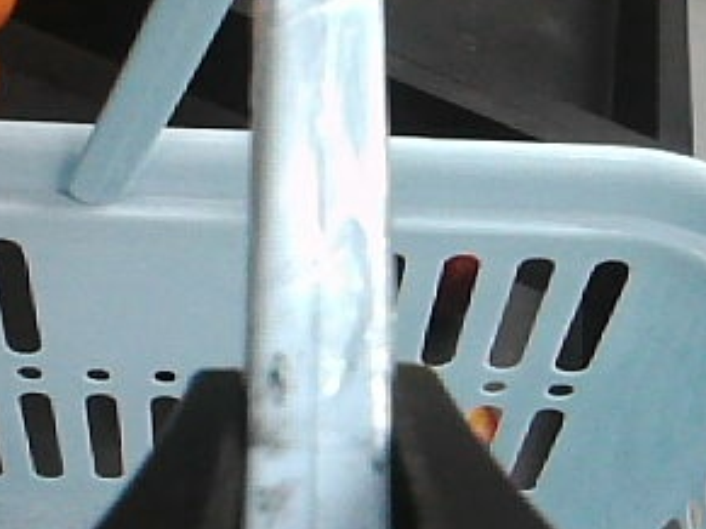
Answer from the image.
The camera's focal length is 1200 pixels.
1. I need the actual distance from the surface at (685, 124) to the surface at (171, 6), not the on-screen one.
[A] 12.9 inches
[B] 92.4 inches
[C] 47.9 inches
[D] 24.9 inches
D
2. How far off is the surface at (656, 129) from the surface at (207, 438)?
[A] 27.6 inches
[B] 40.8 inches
A
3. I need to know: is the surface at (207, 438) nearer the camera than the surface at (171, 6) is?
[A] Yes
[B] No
A
